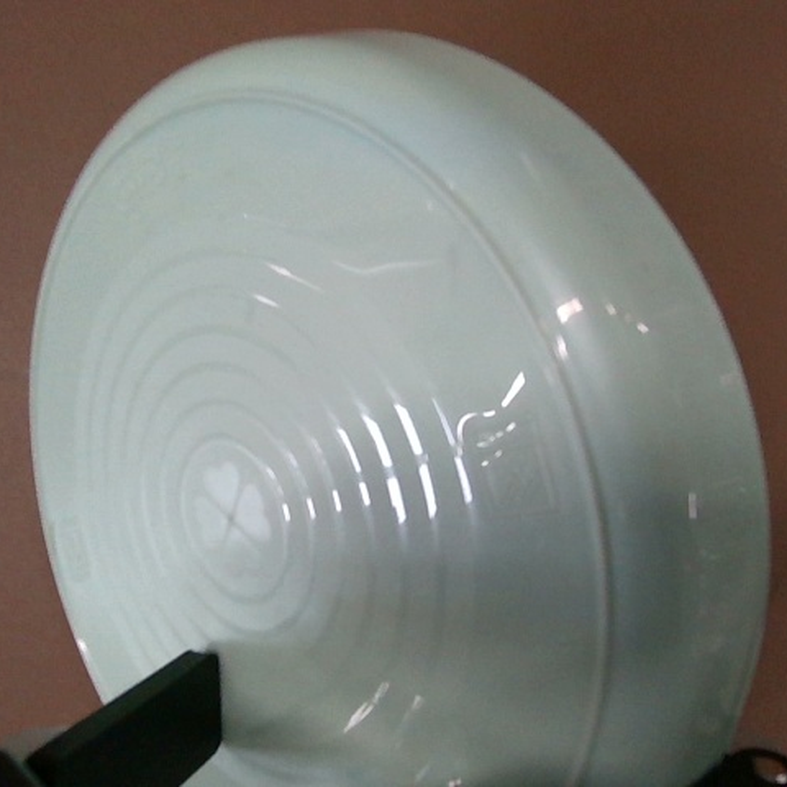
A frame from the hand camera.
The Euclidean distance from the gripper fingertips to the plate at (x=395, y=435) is 8 centimetres.
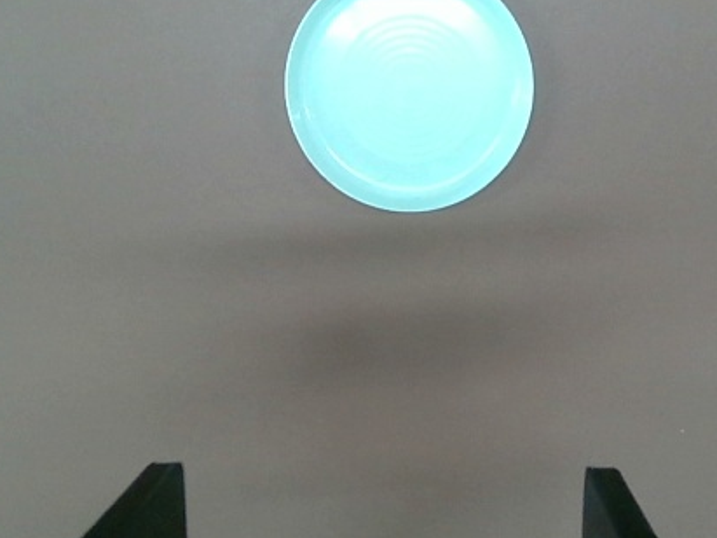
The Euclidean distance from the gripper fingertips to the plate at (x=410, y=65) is 39 centimetres.
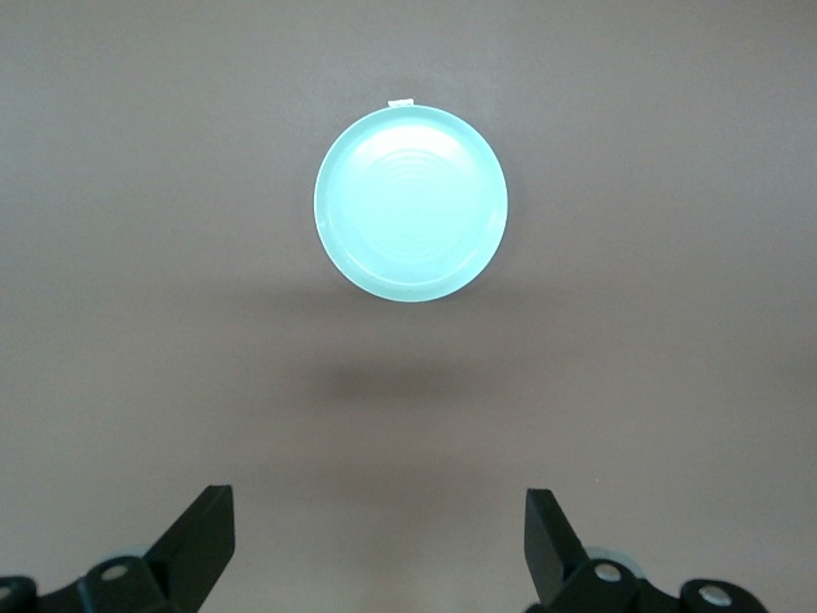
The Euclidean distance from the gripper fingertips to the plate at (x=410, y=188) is 37 centimetres.
